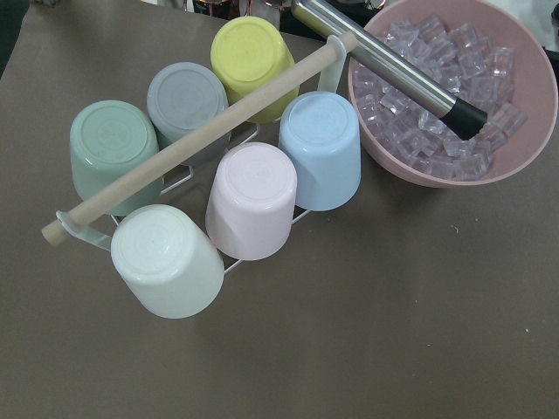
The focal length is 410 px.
point (294, 291) camera range - 42 cm.
more distant of point (312, 142) / point (373, 294) - Point (373, 294).
viewer distance to point (206, 102) - 29 cm.
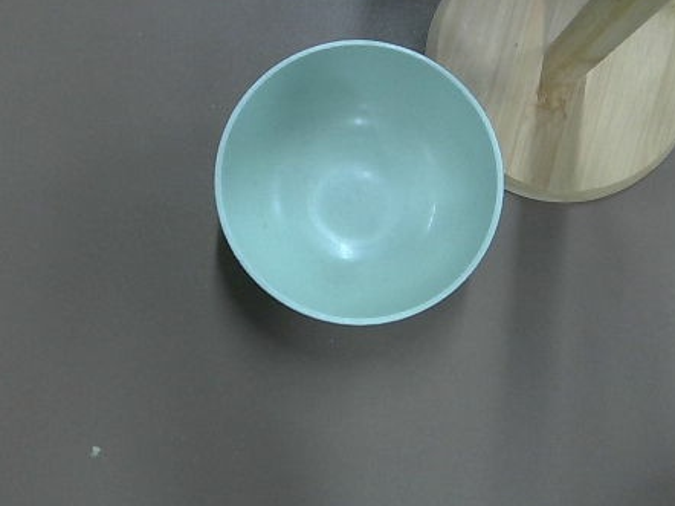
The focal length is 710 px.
the green bowl at (358, 181) camera range - 37 cm.
viewer distance to the wooden stand at (570, 74) - 36 cm.
